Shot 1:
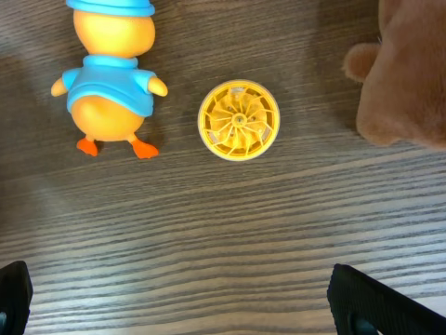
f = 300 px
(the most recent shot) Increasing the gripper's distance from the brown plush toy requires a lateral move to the left.
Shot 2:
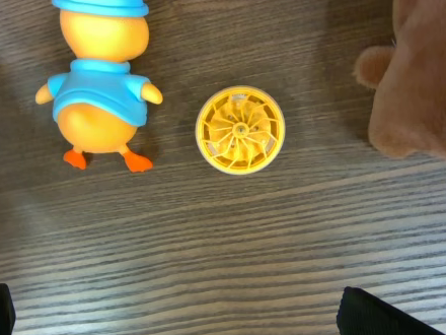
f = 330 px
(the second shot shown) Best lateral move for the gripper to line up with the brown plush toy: right.
